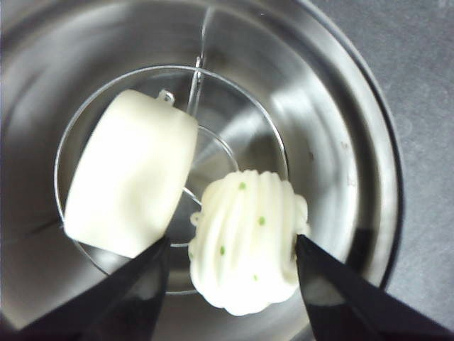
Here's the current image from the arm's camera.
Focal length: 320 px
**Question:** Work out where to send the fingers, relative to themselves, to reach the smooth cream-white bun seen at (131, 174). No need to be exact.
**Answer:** Travel 4 centimetres left, 3 centimetres up and 0 centimetres back.

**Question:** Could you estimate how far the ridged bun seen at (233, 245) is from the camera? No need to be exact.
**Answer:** Maybe 13 centimetres.

